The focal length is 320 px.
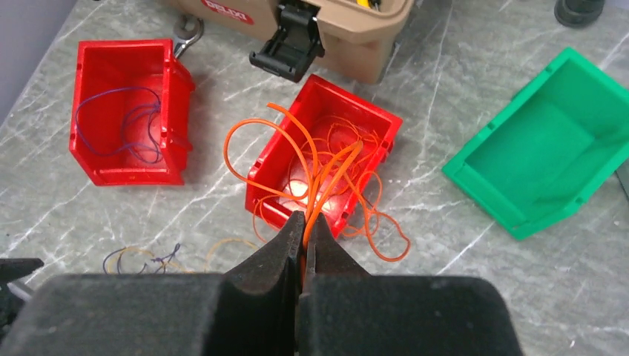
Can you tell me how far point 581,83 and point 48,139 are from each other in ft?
2.371

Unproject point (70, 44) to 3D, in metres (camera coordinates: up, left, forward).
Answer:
(0.213, 0.402, 0.511)

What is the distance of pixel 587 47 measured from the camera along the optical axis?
16.55 inches

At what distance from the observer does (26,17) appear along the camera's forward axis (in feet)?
1.648

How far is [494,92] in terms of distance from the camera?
0.425m

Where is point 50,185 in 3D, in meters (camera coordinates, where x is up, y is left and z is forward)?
(-0.013, 0.404, 0.476)

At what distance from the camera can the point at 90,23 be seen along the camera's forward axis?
0.512m

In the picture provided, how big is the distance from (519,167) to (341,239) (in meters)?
0.244

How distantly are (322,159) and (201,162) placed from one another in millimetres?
173

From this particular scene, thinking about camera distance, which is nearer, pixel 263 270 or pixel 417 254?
pixel 263 270

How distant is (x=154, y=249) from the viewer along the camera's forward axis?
1.455ft

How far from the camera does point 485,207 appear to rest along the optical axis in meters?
0.373

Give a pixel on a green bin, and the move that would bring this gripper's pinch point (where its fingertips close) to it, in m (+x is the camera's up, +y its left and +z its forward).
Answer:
(549, 148), offset (0.054, -0.296, 0.254)

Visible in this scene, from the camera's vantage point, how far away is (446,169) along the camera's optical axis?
383 millimetres

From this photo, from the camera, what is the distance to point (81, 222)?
1.514ft

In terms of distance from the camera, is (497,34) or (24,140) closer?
(497,34)

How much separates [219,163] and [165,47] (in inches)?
6.32

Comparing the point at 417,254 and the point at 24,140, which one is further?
the point at 24,140
